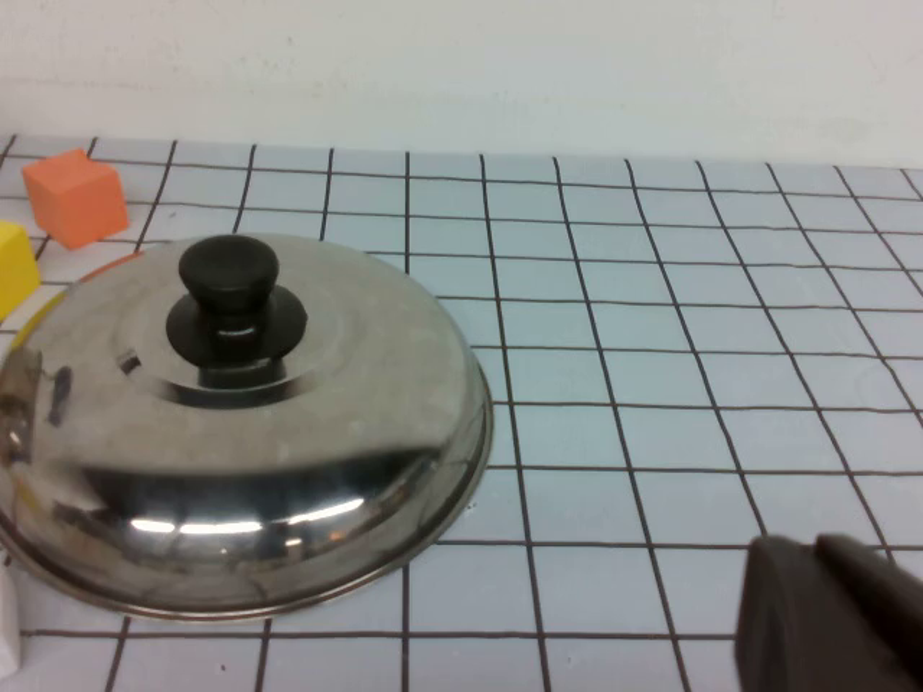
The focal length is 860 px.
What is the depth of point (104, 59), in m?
0.53
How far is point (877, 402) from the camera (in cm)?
43.7
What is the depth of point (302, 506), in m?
0.30
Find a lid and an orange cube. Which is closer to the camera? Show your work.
Lid: pixel (232, 418), depth ≈ 31.8 cm
Orange cube: pixel (75, 199), depth ≈ 45.8 cm
Comparison: 31.8 < 45.8
Closer to the camera: lid
